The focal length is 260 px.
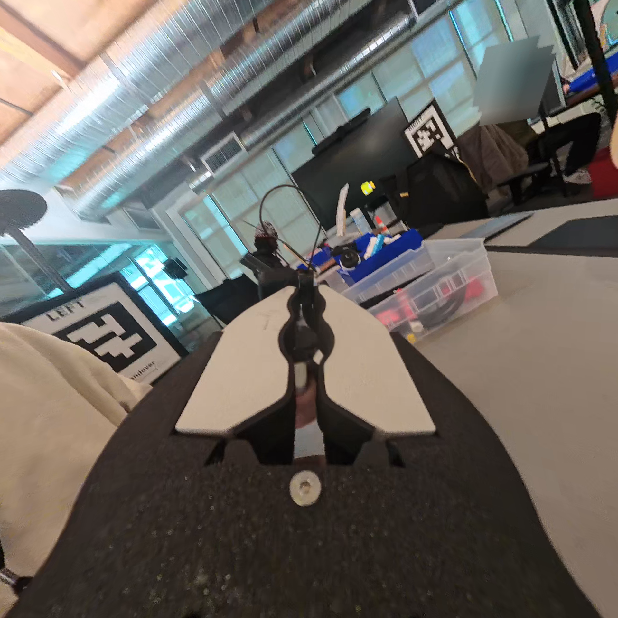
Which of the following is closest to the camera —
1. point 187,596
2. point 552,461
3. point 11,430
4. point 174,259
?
point 187,596

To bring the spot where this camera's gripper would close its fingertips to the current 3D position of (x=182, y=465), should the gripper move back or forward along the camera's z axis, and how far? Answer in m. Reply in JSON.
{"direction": "back", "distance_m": 0.087}

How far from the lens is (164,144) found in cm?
299.8

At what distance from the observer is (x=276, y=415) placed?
0.224 feet

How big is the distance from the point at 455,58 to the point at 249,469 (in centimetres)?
683.8

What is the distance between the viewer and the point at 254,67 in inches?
109.71

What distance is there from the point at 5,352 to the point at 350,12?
4.23m

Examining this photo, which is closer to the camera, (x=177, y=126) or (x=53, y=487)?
(x=53, y=487)

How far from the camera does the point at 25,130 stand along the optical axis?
2249 mm

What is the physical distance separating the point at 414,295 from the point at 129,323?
69.3cm

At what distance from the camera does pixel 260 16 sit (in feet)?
9.41

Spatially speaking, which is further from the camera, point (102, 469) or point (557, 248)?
point (557, 248)

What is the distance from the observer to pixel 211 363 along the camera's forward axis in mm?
81

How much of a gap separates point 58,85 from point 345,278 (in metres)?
3.54

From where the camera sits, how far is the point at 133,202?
4.45 m

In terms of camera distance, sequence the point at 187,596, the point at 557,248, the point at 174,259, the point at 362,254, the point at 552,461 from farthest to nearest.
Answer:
the point at 174,259 → the point at 362,254 → the point at 557,248 → the point at 552,461 → the point at 187,596

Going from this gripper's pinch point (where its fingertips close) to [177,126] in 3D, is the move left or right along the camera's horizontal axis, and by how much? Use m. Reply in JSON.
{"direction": "left", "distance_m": 1.483}

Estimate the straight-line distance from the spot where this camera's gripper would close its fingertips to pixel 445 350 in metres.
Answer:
0.33

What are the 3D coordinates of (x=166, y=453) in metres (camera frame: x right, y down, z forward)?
(-0.032, 0.032, 0.058)

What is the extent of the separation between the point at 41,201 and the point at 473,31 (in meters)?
6.72

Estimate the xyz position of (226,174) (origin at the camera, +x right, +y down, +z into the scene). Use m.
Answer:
(-1.453, -2.351, 4.547)

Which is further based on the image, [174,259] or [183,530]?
[174,259]

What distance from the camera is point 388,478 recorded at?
0.05 meters

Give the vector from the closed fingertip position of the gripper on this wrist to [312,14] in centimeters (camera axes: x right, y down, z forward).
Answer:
(3.8, -298.3, 249.0)

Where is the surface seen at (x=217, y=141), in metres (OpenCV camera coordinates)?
(-1.486, -2.715, 4.193)

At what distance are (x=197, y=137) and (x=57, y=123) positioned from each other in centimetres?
135.4

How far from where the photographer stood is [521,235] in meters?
0.58
